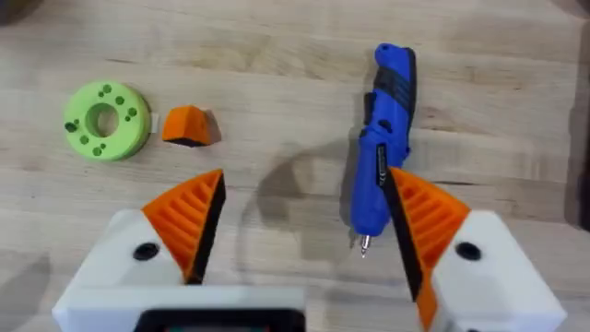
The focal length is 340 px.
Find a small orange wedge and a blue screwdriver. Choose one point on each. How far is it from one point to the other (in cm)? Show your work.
Small orange wedge: pixel (187, 124), depth ≈ 31.4 cm
Blue screwdriver: pixel (380, 138), depth ≈ 34.7 cm
Gap in the image plane ≈ 18.8 cm
Depth gap = 34.7 - 31.4 = 3.3 cm
Distance = sqrt(gap in the image plane^2 + depth gap^2) = sqrt(18.8^2 + 3.3^2) = 19.1 cm
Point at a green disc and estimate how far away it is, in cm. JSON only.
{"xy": [105, 120], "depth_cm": 38.6}
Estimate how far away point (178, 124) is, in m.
0.308
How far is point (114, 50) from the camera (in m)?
0.392
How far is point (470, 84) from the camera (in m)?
0.390
